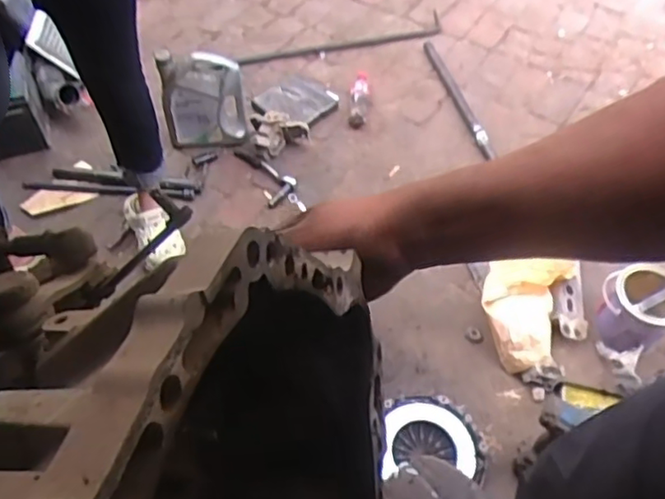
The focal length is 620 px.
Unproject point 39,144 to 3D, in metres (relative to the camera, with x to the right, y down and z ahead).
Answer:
(-0.737, -0.264, 1.564)

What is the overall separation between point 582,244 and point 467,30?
1.868 meters

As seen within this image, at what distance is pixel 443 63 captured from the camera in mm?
1961

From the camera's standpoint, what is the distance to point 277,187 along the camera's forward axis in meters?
1.589

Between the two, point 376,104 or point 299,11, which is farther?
point 299,11

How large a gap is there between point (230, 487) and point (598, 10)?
2.415 meters

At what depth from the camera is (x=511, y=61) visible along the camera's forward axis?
6.743ft

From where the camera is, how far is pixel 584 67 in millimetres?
2080

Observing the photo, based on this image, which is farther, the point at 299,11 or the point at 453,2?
the point at 453,2

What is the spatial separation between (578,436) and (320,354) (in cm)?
44.9

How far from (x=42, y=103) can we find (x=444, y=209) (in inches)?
54.42

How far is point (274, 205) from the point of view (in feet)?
5.135

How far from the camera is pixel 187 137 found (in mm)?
1573

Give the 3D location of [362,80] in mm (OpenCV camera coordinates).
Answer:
(87, -488, 1790)

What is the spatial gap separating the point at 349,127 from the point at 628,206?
1.375 m

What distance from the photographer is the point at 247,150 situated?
5.450 feet

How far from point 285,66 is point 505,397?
1091 mm

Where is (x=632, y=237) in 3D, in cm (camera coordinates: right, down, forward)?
(18.8, -0.7, 39.0)

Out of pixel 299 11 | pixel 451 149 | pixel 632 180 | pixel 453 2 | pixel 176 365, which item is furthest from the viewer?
pixel 453 2

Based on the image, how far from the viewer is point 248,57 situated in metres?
1.757

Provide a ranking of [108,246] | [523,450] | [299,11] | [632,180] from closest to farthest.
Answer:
[632,180] < [523,450] < [108,246] < [299,11]

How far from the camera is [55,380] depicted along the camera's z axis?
0.297 m

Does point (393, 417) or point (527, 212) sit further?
point (393, 417)
